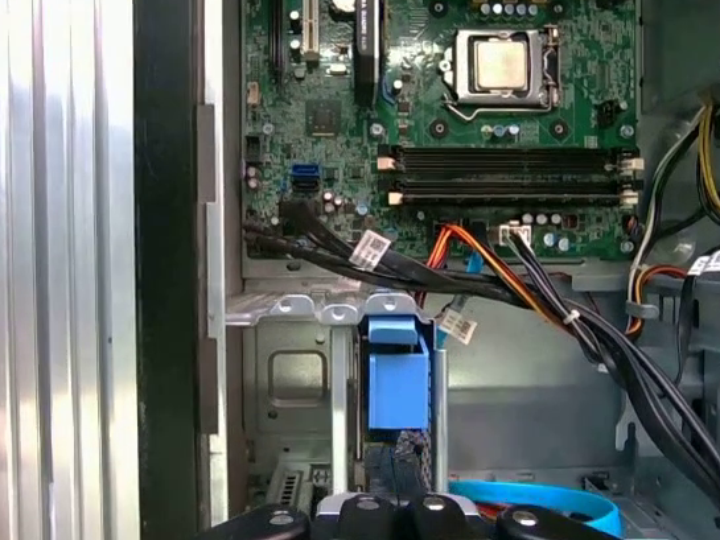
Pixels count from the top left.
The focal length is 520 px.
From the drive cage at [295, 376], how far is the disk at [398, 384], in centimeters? I'd say 16.6 centimeters.
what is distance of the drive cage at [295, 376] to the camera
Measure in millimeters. Approximately 338 millimeters.
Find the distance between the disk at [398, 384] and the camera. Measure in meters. The camera is 0.184 meters from the disk at [398, 384].
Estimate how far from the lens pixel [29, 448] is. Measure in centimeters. Around 33.9 centimeters.
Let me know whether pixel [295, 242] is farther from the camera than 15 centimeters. yep
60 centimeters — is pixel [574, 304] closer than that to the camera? yep
